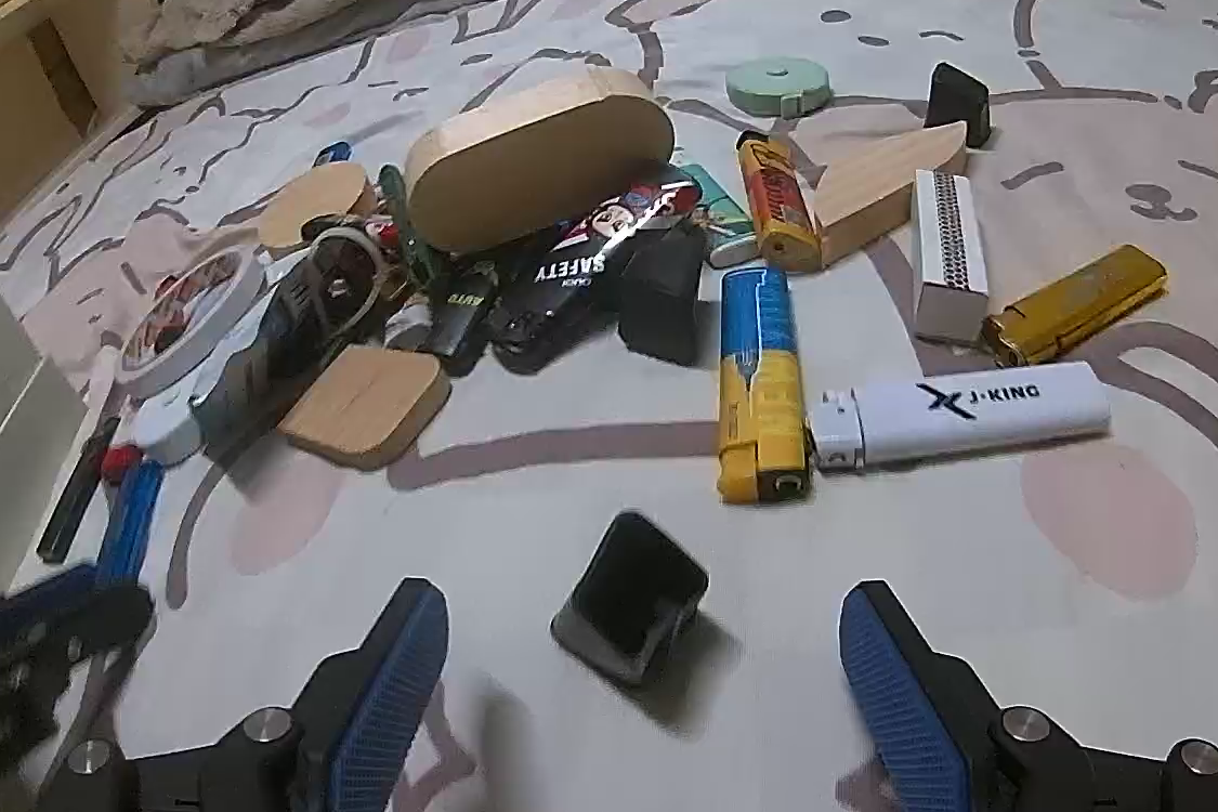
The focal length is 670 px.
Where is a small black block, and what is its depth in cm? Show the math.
Pixel: (631, 600)
Opposite edges: (585, 569), (680, 634)
Size in the image = √((680 − 585)² + (634 − 569)²) = 115 px
Physical size ≈ 2.2 cm
Distance = focal length × physical size ÷ size in the image = 670 × 2.2 ÷ 115 = 12.8 cm
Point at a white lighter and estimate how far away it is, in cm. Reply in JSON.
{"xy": [961, 416], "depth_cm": 14.4}
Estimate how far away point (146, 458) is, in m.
0.21
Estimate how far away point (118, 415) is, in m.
0.25
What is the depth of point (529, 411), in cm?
18.9
